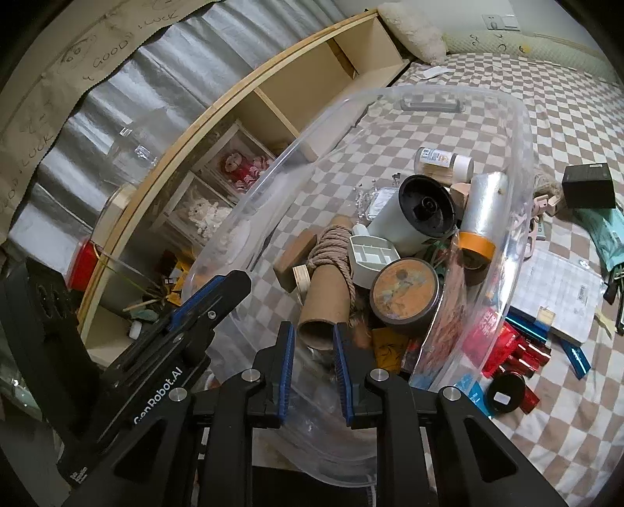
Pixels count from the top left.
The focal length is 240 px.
Tell me how much more distant pixel column 221, row 156 is than pixel column 360, row 334. In inches, please. Just the number.
13.5
Tell me the distance from the camera to pixel column 396, row 193. In inches, please. Just the number.
8.4
Estimate the camera's range to pixel column 179, row 450. In inches, please. Just the number.
1.7
dist pixel column 179, row 450 to pixel column 113, row 216, in inches? Just the number.
17.9
Tell me the distance from the camera to pixel column 311, row 248. In inches, please. Just the number.
10.9
